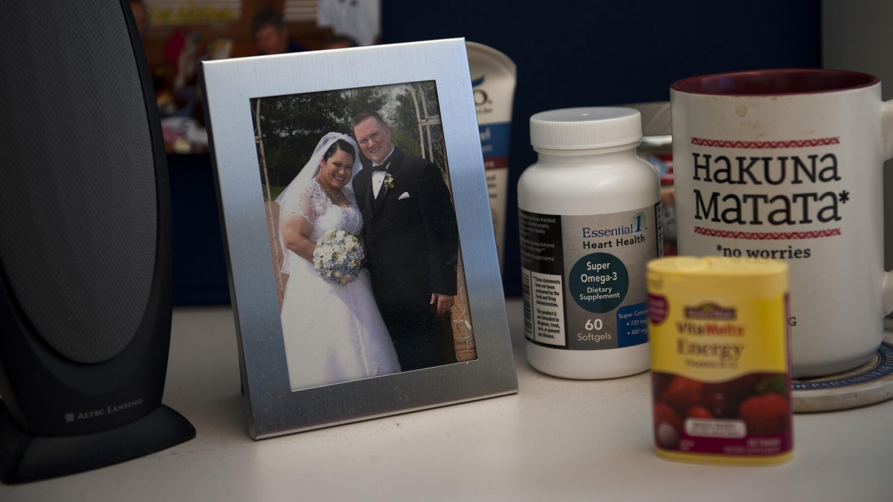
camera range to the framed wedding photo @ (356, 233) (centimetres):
62.2
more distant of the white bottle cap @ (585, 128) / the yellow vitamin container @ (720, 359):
white bottle cap
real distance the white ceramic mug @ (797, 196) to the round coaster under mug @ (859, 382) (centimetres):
9.0
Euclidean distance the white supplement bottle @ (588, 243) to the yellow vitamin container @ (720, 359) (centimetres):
10.5
